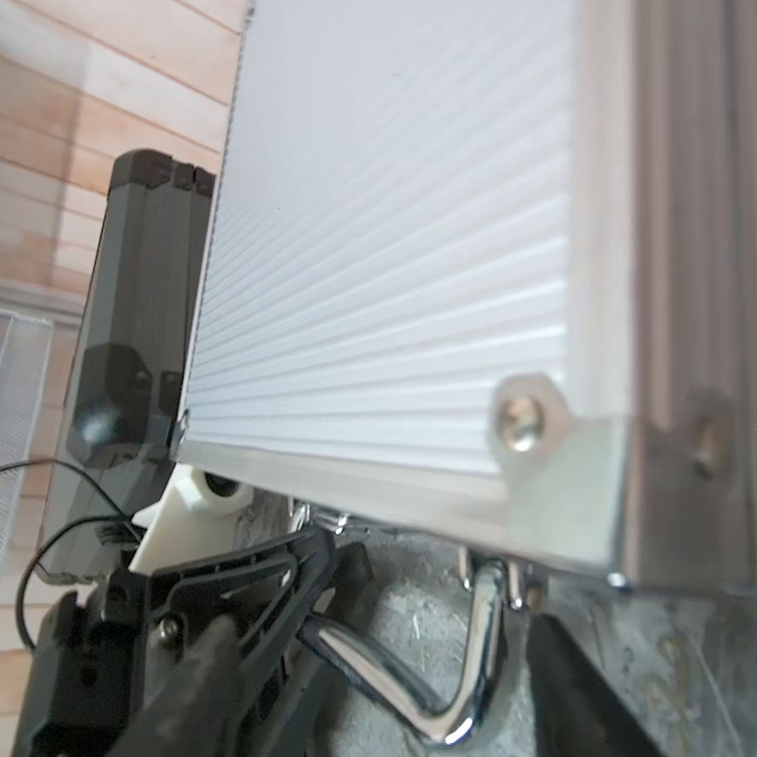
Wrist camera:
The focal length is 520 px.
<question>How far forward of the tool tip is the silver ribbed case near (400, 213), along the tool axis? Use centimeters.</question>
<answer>2.9 cm</answer>
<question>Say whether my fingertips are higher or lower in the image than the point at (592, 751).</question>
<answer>higher</answer>
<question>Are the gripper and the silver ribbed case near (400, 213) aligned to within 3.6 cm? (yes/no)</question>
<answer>no</answer>
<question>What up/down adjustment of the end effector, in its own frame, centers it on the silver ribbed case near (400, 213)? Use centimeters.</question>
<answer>6.7 cm up</answer>
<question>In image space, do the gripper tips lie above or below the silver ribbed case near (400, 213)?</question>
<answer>below</answer>
